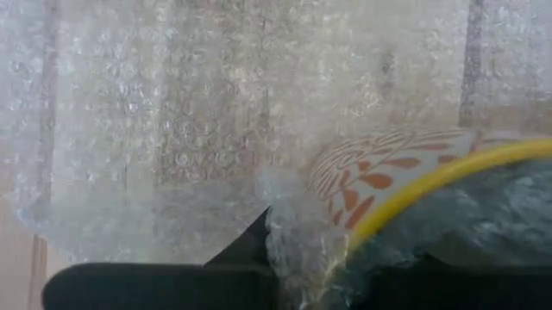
Prompt: I'd like the distance from the camera to the bubble wrap at pixel x=169, y=93. Use cm.
Response: Approx. 14.5 cm.

Prompt: How far left/right must the TCP travel to sit in line with the bubble wrap at pixel x=169, y=93? Use cm.
Response: 6.6 cm left.

